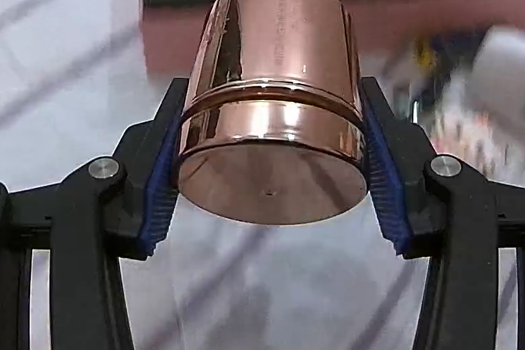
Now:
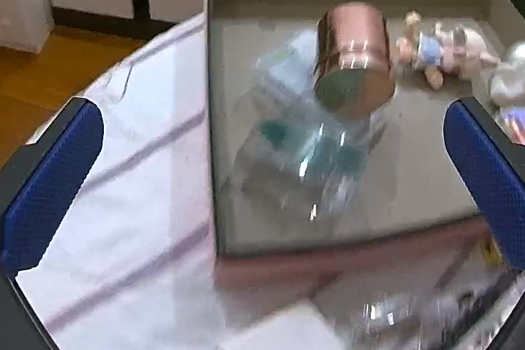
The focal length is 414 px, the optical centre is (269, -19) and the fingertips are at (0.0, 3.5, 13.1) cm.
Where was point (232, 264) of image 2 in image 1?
[161, 16]
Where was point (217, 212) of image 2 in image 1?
out of view
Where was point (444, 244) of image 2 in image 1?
[377, 42]
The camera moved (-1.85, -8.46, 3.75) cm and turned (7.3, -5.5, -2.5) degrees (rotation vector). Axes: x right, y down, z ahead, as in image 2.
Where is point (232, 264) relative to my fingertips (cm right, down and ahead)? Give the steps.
In image 1: (161, 16)
Lens distortion: too large to triangulate
Depth by eye ≈ 14.7 cm
Right of the camera ≈ -1.5 cm
Down from the camera ≈ 12.1 cm
Offset = (right, down, depth) - fingertips = (-1.5, 12.1, 14.7) - (0.0, 3.5, 13.1) = (-1.5, 8.6, 1.6) cm
Is that point where the fingertips would close? no
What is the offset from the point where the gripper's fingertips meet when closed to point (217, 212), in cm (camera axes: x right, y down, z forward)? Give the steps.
In image 1: out of view, so can't triangulate
Depth by eye ≈ 15.9 cm
Right of the camera ≈ -2.2 cm
Down from the camera ≈ 10.0 cm
Offset = (right, down, depth) - fingertips = (-2.2, 10.0, 15.9) - (0.0, 3.5, 13.1) = (-2.2, 6.5, 2.8) cm
Is that point where the fingertips would close? no
